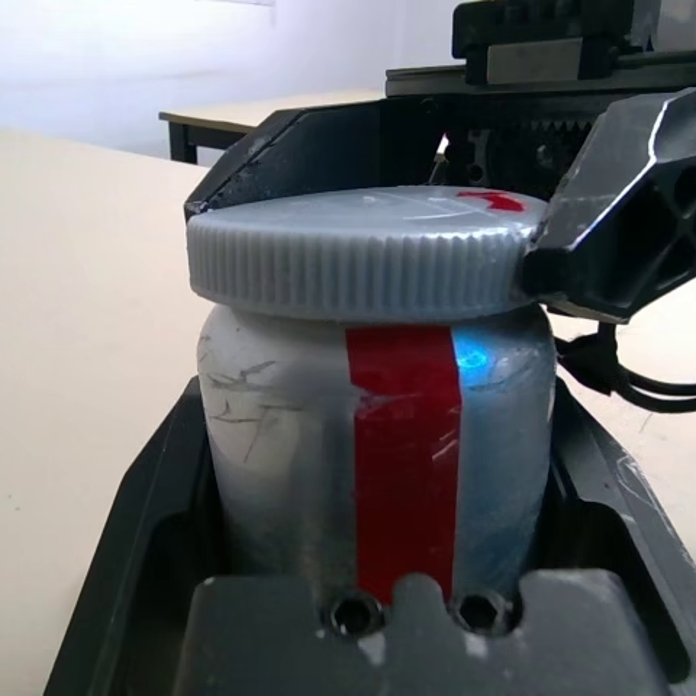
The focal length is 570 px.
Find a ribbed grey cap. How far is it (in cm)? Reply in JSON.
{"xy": [403, 254], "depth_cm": 6.8}
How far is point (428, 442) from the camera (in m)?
0.071
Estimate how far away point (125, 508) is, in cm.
8.0
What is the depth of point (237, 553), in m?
0.086
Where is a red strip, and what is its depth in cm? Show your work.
Pixel: (403, 366)
Edge pixels: (355, 466), (457, 461)
Apparent size = sqrt((457 - 355)**2 + (466 - 461)**2) = 102 px
Actual size ~ 1.3 cm
Depth = focal length * actual size / apparent size = 570 * 1.3 / 102 = 7.3 cm
